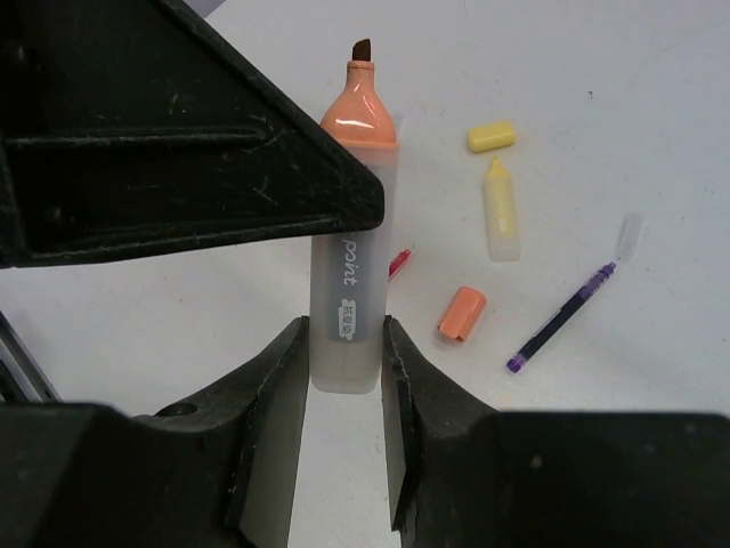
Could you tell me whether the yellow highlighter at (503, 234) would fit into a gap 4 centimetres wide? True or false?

true

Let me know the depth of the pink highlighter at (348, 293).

13.0 centimetres

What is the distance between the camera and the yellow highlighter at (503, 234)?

36.2 centimetres

